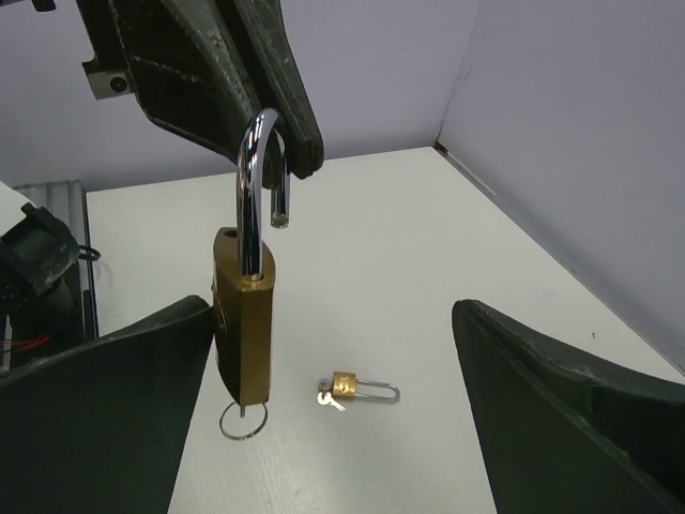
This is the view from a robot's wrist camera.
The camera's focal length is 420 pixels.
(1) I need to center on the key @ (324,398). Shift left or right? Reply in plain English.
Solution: Should be left.
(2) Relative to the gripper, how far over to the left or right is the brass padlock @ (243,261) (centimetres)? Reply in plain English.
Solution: It comes to 2.3 cm left.
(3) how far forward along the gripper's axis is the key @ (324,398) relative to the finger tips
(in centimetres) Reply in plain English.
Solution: Close to 10.0 cm.
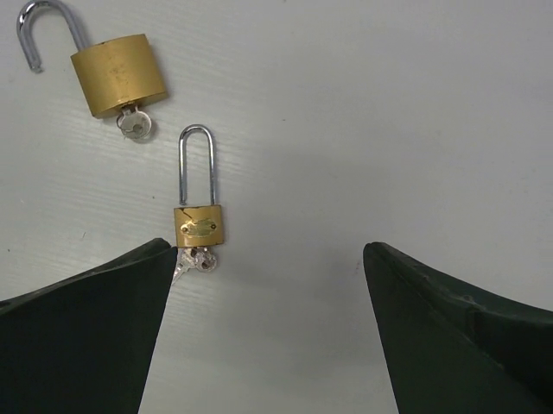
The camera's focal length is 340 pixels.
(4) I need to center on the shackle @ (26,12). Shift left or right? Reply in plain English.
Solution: Should be left.
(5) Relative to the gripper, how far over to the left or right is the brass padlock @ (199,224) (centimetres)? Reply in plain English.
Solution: It comes to 4.6 cm left.
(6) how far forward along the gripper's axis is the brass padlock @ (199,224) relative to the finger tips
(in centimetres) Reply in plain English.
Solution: Close to 4.8 cm.
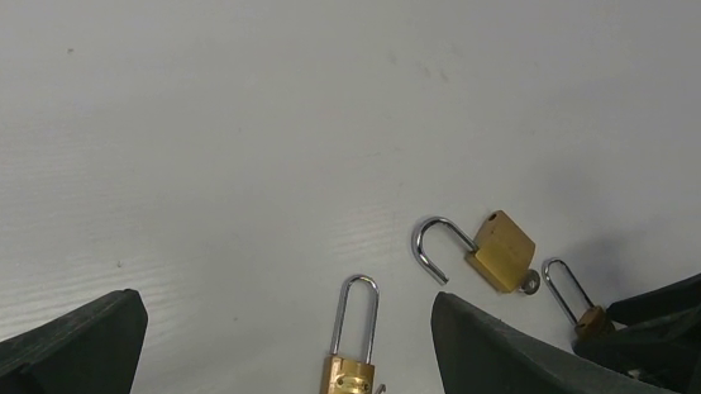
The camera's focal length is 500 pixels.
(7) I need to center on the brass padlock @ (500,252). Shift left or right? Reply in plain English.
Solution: Should be right.
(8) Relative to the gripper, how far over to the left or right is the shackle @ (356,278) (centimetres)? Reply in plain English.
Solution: It comes to 3.8 cm right.
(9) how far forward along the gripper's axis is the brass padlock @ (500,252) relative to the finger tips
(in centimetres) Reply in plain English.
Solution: Close to 13.4 cm.
